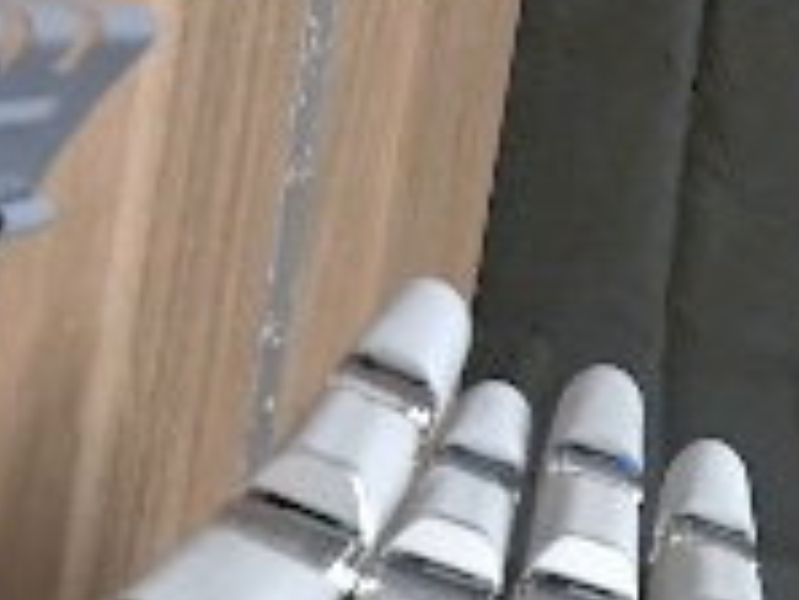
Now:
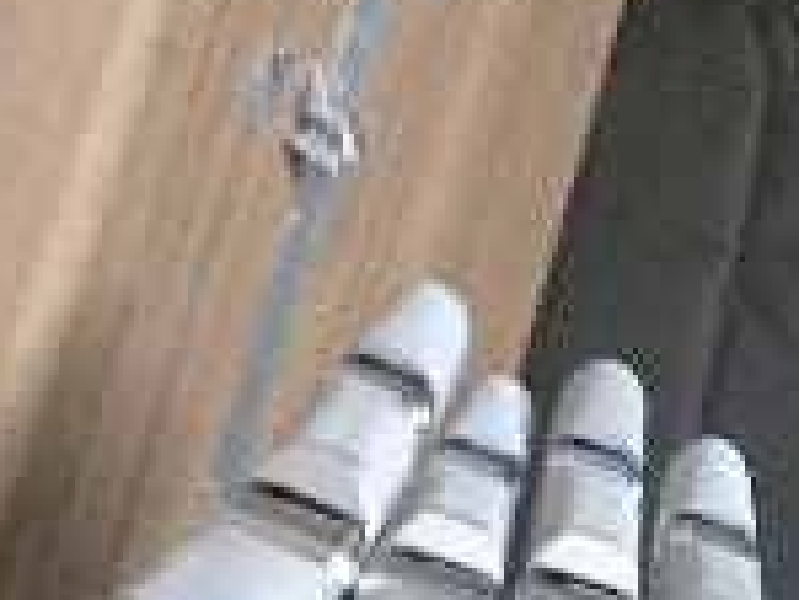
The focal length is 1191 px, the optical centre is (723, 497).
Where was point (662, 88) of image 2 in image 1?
out of view
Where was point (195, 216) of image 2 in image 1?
out of view
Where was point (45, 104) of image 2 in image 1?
out of view
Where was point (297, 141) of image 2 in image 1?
out of view
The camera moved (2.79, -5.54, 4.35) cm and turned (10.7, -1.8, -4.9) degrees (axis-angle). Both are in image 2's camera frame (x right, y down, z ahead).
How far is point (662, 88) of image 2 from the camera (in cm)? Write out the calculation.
Match in image 1: out of view, so can't triangulate
Depth ≈ 55.2 cm
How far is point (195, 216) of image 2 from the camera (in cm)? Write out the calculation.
Match in image 1: out of view, so can't triangulate
Depth ≈ 22.2 cm
